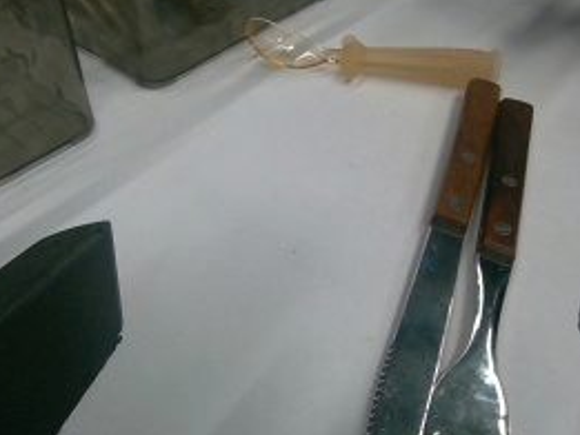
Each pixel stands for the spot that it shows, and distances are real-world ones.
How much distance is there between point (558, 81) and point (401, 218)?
0.151 metres

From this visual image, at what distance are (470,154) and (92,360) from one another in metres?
0.164

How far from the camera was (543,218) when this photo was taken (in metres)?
0.190

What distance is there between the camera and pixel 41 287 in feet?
0.215

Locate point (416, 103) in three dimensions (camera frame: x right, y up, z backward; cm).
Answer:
(6.2, 5.6, -23.4)

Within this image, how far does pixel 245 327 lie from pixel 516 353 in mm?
86

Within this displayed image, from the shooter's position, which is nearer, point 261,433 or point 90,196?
point 261,433

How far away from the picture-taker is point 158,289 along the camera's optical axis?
15.6 cm

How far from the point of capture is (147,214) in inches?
6.92

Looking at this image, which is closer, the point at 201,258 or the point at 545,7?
the point at 201,258

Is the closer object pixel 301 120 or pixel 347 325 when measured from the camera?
pixel 347 325

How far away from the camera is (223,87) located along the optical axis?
0.228 m

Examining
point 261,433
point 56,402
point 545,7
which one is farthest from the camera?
point 545,7

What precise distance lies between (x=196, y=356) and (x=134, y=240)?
0.048m

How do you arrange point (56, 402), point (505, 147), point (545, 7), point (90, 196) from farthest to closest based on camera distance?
point (545, 7) > point (505, 147) > point (90, 196) > point (56, 402)

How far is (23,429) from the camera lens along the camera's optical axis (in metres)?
0.063

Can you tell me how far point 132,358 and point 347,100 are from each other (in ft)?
0.494

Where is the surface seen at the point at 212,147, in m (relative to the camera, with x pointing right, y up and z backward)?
(-0.032, 0.029, -0.201)

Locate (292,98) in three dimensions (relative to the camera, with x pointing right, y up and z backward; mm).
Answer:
(1, 56, -227)

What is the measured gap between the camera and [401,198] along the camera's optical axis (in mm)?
191

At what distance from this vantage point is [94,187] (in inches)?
7.16

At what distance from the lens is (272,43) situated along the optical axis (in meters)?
0.256

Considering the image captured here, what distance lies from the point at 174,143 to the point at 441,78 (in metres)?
0.135
